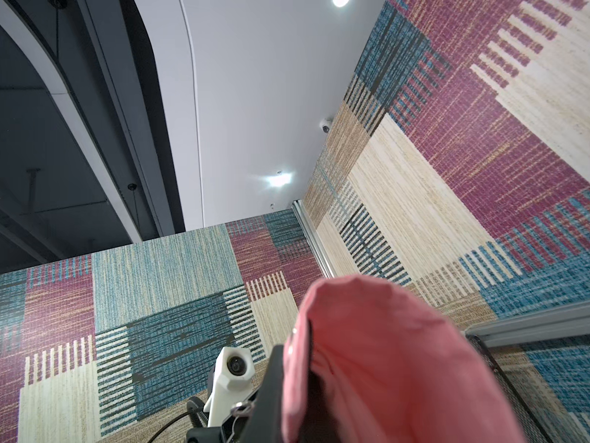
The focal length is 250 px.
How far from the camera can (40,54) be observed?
1144 mm

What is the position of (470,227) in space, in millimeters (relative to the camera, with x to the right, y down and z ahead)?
(309, 9, 448)

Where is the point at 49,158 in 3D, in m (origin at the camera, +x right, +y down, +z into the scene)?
(-2.455, -0.586, 2.425)

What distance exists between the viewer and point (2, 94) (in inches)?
74.07

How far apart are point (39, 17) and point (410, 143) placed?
2555 mm

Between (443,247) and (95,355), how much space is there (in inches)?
32.92

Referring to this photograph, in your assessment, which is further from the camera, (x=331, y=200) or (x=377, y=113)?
(x=331, y=200)

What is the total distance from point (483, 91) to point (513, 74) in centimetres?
3.7

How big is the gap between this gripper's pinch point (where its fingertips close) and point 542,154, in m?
0.44

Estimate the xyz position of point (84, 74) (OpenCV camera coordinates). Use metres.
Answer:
(-1.733, -1.132, 1.994)

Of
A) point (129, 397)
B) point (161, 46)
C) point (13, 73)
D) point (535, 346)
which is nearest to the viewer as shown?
point (535, 346)

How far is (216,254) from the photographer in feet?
2.67

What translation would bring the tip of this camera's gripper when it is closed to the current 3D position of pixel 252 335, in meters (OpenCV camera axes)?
(-0.121, 0.261, 0.636)

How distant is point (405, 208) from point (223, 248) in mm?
567

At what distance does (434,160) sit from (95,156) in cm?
208.6

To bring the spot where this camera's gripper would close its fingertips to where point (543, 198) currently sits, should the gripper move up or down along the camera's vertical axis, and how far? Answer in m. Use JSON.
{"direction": "up", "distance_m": 0.080}

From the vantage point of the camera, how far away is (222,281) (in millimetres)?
778

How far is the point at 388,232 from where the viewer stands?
0.61m

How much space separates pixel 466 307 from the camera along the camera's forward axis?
49.1cm

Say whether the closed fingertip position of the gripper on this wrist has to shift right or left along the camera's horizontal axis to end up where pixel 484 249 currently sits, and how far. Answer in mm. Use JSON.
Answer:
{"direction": "right", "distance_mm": 328}

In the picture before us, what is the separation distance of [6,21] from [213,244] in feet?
4.22

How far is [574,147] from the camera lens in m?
0.32

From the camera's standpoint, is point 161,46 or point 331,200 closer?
point 331,200

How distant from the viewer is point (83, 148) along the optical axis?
161.7 cm

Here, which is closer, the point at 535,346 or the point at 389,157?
the point at 535,346

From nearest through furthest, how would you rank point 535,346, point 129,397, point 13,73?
point 535,346 < point 129,397 < point 13,73

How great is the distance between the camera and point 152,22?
1229 mm
